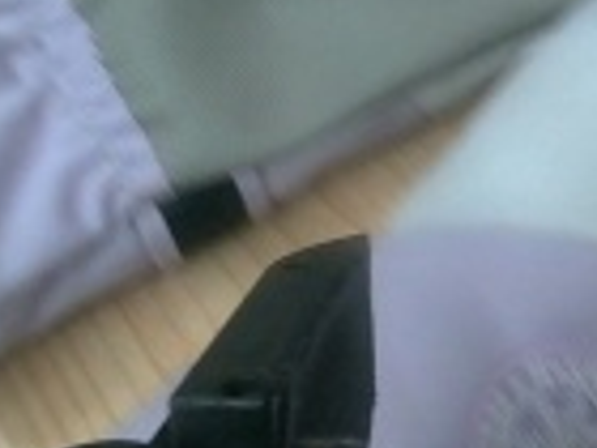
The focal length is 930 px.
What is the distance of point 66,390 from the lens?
0.658 ft

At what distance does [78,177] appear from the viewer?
187mm

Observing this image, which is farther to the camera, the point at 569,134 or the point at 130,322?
the point at 130,322

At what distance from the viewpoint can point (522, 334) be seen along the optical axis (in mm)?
140

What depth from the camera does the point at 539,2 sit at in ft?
0.663

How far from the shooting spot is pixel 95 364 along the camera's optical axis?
0.662 feet

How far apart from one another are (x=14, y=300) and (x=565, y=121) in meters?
0.103

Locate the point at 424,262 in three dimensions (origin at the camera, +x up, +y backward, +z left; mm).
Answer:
(-6, -147, -20)

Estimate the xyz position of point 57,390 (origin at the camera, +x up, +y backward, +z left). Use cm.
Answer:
(-3.4, -20.1, 4.7)

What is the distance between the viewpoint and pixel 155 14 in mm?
198

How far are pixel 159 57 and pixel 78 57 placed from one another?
0.015m

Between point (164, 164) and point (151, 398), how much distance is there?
0.047m

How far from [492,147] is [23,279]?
0.087 metres

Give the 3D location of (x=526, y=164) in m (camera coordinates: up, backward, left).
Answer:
(0.010, -0.152, -0.038)

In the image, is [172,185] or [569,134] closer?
[569,134]

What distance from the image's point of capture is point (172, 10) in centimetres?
19.9

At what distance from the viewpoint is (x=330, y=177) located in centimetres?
21.3

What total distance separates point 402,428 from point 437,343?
1.4 cm

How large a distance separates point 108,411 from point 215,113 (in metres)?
0.063

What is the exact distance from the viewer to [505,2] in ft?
0.666
